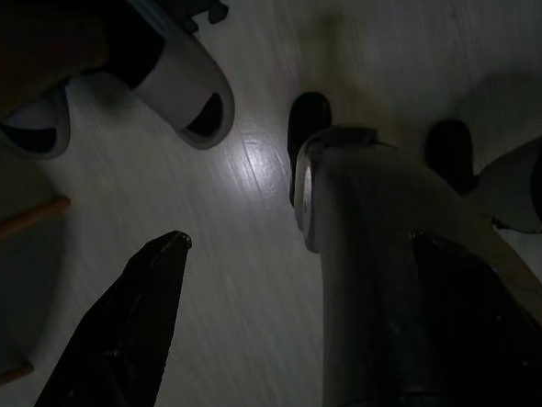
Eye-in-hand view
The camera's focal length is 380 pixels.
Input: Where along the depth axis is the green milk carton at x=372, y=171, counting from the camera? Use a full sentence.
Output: I don't see a green milk carton.
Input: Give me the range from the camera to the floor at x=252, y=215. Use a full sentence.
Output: The range from the camera to the floor at x=252, y=215 is 59.7 centimetres.
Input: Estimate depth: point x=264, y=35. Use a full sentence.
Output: The scene depth at point x=264, y=35 is 52.1 centimetres.
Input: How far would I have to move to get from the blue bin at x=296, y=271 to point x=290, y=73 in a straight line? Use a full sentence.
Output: I can't tell, because I don't see any blue bin.
